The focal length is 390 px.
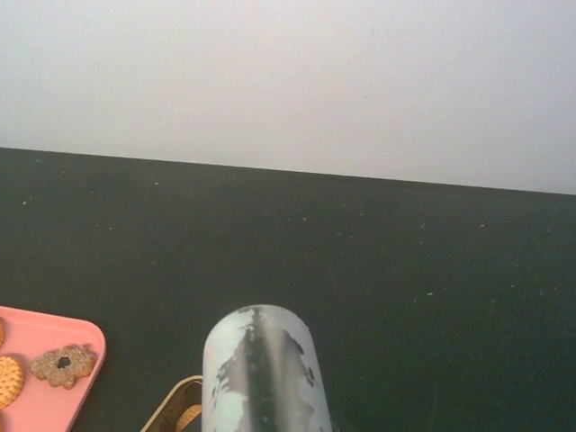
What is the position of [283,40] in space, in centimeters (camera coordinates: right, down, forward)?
(-0.6, -20.3, 44.9)

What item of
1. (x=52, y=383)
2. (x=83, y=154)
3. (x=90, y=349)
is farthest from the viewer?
(x=83, y=154)

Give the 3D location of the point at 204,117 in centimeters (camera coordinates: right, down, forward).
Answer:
(-11.4, -13.5, 52.6)

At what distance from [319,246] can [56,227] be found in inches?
12.47

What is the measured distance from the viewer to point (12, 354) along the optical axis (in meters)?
0.334

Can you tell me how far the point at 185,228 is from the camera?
18.19 inches

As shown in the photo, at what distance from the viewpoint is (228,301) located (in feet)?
1.280

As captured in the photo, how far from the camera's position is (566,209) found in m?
0.515

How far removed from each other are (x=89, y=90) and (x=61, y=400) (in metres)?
0.391

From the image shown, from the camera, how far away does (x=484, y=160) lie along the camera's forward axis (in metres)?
0.536

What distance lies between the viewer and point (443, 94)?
0.478m

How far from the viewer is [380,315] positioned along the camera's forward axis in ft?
1.272

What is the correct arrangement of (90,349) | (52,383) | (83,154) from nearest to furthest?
(52,383), (90,349), (83,154)

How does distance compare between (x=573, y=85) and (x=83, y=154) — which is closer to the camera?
(x=573, y=85)

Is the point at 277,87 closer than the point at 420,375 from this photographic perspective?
No

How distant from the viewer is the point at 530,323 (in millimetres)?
389

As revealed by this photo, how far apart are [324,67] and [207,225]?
0.771ft

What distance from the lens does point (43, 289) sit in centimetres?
38.8

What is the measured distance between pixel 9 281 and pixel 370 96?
463mm

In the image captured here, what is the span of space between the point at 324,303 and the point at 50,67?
0.462 meters

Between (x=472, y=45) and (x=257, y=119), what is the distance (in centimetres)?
26.2

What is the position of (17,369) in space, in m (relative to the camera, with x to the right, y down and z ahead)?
(-0.231, 0.131, 0.315)

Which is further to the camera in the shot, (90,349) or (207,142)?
(207,142)
